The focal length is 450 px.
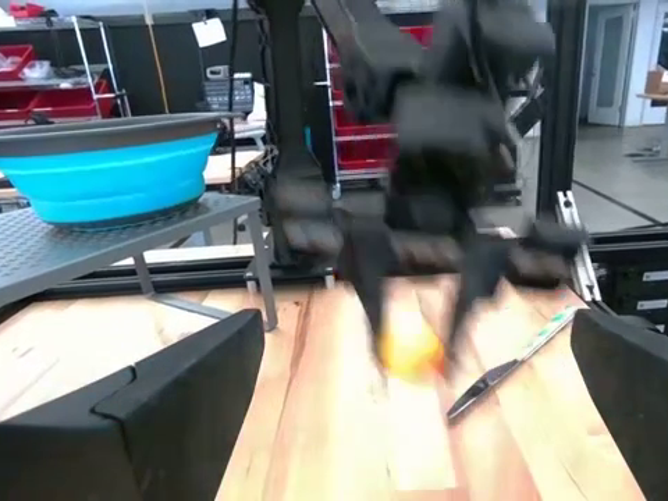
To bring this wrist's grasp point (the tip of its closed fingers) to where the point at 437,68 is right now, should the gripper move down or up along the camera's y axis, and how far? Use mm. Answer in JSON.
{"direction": "up", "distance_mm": 130}

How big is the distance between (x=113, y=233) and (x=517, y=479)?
0.357 meters

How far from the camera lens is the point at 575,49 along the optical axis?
505mm

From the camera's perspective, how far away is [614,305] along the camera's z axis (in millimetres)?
601

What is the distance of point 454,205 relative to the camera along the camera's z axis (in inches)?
9.99

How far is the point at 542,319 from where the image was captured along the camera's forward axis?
1.562 ft

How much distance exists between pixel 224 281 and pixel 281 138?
0.215 m

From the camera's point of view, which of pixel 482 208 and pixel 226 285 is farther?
pixel 226 285

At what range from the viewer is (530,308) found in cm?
50.2

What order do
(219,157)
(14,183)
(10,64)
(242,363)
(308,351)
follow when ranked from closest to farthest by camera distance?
(242,363)
(14,183)
(308,351)
(219,157)
(10,64)

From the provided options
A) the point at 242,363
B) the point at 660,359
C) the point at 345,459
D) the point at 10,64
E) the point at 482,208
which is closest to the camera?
the point at 660,359

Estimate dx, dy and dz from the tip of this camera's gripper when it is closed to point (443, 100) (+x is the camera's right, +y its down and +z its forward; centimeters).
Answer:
(3.7, -9.9, 12.7)

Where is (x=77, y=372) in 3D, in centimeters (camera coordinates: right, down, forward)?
(-25.5, 12.2, 47.5)

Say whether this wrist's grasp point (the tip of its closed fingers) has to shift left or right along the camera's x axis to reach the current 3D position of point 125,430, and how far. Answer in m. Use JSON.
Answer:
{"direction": "left", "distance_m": 0.049}

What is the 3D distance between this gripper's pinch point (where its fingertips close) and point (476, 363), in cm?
34.0

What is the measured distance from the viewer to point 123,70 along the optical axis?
449.6 cm

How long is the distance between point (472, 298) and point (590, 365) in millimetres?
153

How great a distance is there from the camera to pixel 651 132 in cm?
491.6

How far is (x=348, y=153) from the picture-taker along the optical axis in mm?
4272

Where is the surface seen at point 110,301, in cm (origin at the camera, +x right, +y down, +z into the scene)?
(-29.5, 6.8, 63.1)

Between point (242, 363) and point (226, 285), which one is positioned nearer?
point (242, 363)

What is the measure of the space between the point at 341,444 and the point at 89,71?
4.881 meters

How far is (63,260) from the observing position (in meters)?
0.335

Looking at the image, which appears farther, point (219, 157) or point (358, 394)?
point (219, 157)

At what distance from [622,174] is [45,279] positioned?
17.076ft

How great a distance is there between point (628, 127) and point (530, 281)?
6.078 m

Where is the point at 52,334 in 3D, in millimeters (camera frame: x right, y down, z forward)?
(-325, 98, 555)
